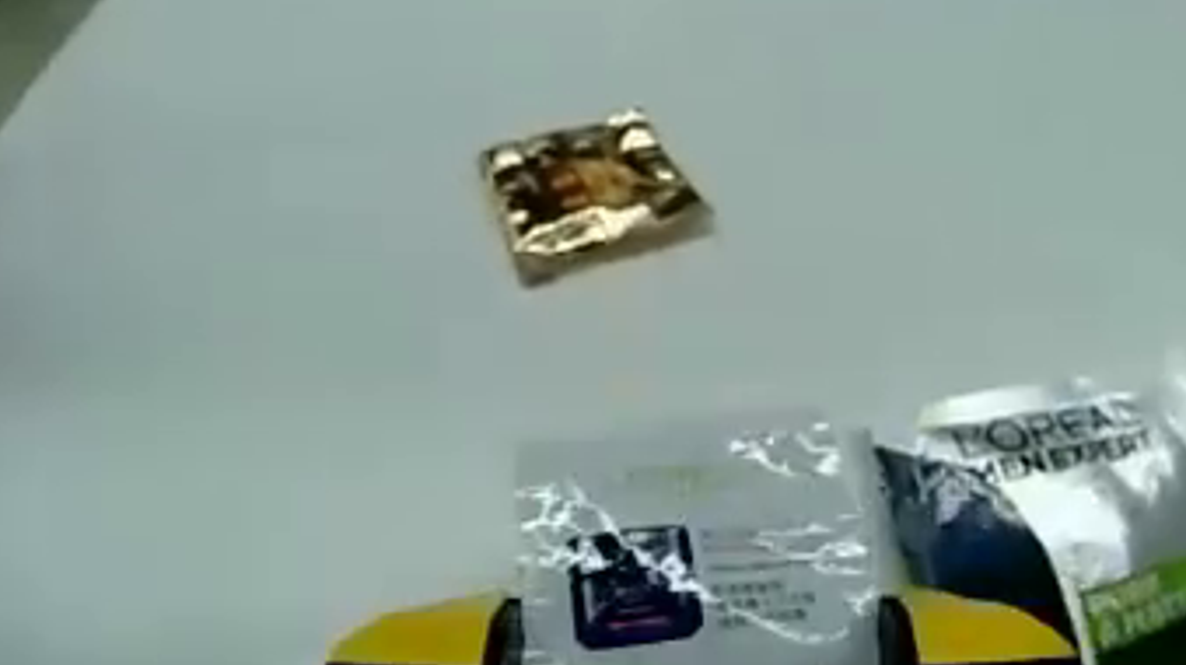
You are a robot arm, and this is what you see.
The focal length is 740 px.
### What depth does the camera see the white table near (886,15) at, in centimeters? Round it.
about 33 centimeters

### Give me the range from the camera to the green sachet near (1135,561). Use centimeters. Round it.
about 16 centimeters

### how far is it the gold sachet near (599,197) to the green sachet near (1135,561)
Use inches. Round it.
about 8 inches

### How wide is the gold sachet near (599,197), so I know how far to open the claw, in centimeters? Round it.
about 6 centimeters

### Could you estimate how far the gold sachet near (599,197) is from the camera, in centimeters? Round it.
about 24 centimeters

